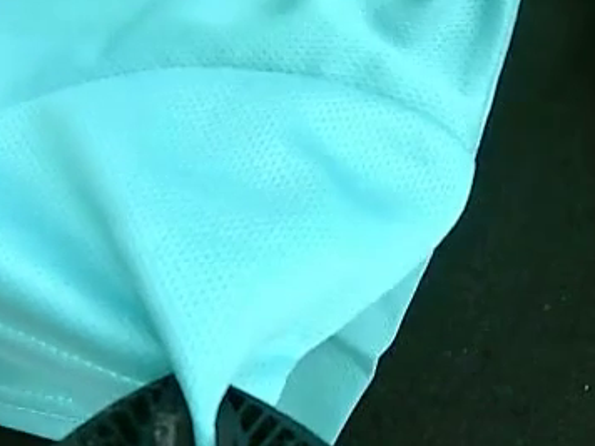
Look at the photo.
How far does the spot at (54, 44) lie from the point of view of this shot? 0.18 m
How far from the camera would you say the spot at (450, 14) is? 0.17 m
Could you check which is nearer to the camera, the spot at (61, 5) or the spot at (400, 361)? the spot at (61, 5)
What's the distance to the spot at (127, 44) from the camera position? 0.18 m
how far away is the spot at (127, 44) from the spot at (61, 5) 0.02 m
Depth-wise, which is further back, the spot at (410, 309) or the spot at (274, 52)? the spot at (410, 309)
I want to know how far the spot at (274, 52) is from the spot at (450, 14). 0.04 m
